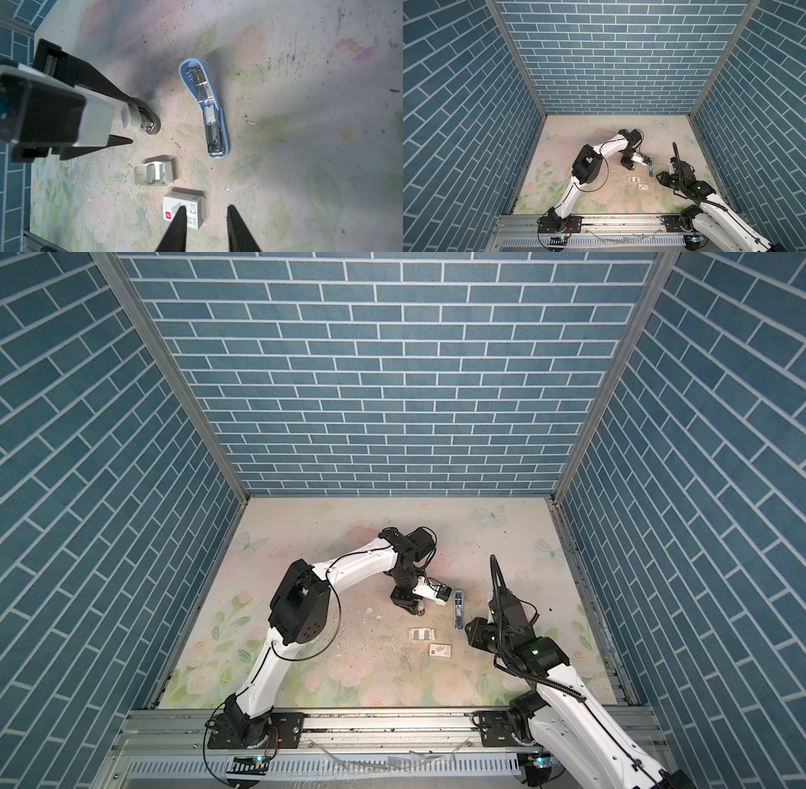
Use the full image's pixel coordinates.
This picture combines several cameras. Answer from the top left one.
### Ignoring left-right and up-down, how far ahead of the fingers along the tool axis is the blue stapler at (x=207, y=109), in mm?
101

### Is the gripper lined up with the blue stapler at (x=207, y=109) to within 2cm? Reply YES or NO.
NO

